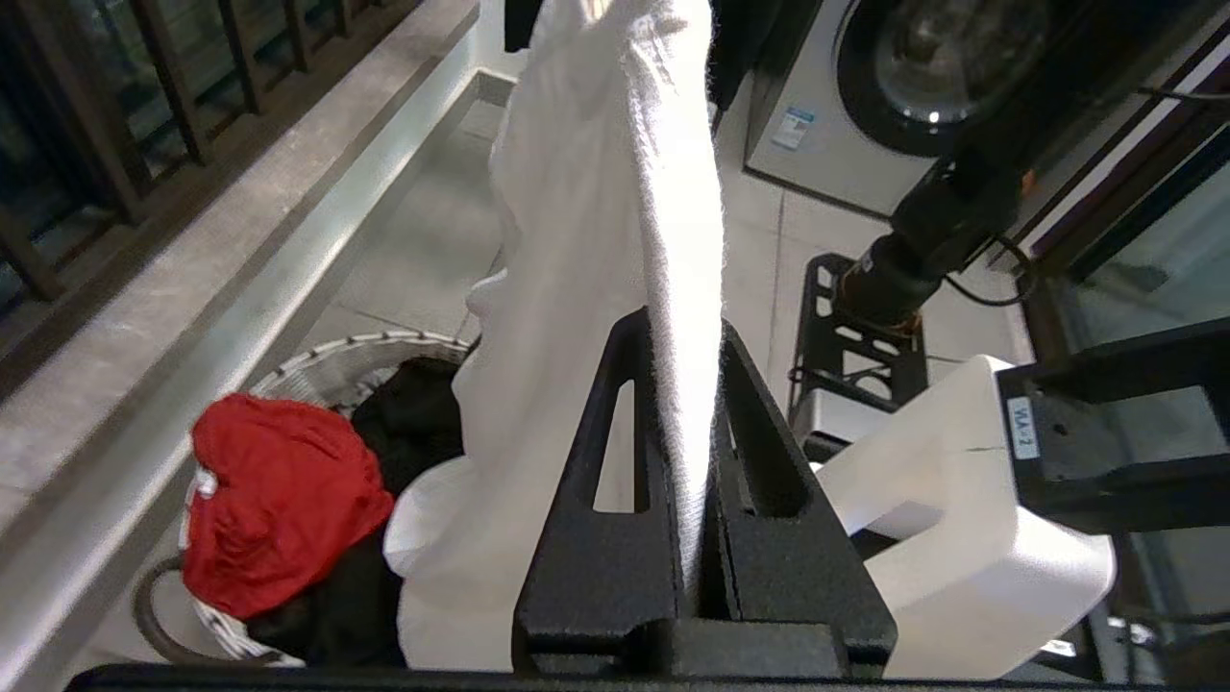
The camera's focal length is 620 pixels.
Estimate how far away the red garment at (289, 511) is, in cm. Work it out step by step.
Physical size ≈ 18.3 cm
Edge pixels: (283, 603), (297, 402)
Size in pixels = √((297 - 283)² + (603 - 402)²) = 201 px
Distance = focal length × physical size / size in pixels = 620 × 18.3 / 201 = 56.4 cm
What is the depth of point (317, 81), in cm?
99.9
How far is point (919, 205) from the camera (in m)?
0.599
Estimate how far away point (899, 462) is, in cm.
44.3
